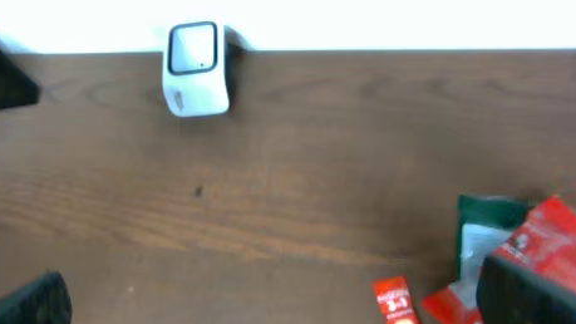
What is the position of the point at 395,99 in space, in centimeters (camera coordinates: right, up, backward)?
(14.8, 8.6, -57.0)

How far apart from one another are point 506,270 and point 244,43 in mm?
621

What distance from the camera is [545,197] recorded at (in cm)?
46.5

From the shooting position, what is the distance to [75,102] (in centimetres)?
63.7

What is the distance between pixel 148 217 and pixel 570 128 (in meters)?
0.528

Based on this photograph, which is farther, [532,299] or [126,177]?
[126,177]

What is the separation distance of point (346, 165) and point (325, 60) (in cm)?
20.0

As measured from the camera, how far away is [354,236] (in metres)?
0.458

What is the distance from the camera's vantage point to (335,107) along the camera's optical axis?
1.882ft

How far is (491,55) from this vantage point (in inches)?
23.74

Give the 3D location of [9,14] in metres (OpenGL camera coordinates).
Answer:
(-0.488, 0.258, -0.671)

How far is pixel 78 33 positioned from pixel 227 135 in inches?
14.32

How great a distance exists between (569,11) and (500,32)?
8.1 centimetres

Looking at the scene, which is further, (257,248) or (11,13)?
(11,13)

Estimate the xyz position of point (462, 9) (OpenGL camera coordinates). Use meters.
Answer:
(0.238, 0.209, -0.564)

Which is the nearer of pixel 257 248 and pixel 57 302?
pixel 57 302

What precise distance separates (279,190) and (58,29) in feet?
1.675

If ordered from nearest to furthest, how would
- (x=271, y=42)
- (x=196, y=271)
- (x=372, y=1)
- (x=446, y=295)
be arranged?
(x=446, y=295) < (x=196, y=271) < (x=372, y=1) < (x=271, y=42)

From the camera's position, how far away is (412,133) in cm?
53.4

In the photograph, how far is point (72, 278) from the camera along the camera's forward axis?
0.458 metres

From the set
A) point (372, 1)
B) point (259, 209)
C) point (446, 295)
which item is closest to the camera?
point (446, 295)

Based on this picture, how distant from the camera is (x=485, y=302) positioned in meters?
0.093

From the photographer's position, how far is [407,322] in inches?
15.33
